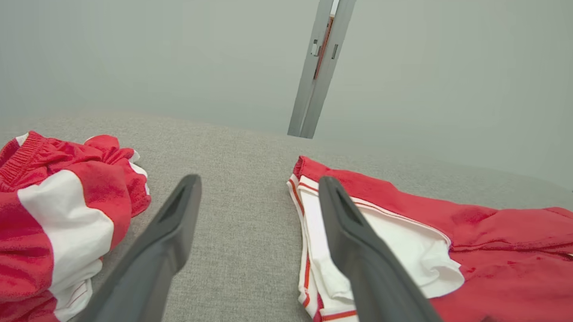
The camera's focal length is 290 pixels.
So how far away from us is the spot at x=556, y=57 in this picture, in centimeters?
Around 83 cm.
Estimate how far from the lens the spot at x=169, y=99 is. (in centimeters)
Around 77 cm.
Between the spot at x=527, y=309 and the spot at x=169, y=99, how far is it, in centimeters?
Around 79 cm.
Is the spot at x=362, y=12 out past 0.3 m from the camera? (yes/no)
Yes.
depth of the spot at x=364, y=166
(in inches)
Around 19 in.
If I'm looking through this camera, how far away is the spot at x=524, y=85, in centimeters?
Around 86 cm.
